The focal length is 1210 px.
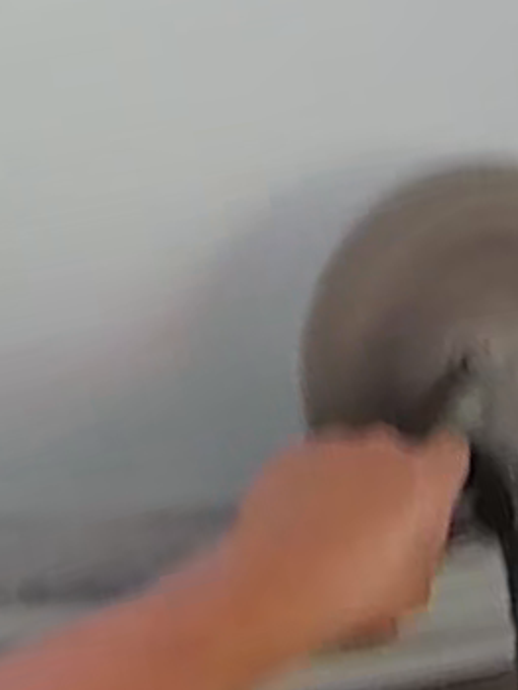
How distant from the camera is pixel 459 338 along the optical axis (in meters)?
0.673

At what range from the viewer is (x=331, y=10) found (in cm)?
92.3

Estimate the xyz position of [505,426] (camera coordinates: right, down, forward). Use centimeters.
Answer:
(12.5, 4.1, 62.5)

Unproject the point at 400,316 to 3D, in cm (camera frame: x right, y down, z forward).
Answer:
(7.8, -1.6, 66.8)

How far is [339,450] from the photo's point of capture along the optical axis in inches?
22.35

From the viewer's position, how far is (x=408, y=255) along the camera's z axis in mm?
669

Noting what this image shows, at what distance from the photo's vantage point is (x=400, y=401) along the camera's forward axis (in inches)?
26.24

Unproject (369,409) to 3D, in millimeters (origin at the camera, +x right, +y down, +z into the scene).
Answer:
(60, 34, 664)

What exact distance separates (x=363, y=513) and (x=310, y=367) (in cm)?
14.1

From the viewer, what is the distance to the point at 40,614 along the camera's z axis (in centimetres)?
81.6

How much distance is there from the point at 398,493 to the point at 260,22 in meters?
0.490

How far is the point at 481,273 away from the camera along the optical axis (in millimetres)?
688

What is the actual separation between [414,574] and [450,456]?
0.236 ft

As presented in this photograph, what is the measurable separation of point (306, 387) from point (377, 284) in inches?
2.69

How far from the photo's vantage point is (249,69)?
92.3 cm

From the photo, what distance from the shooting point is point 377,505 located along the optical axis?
54.0 centimetres
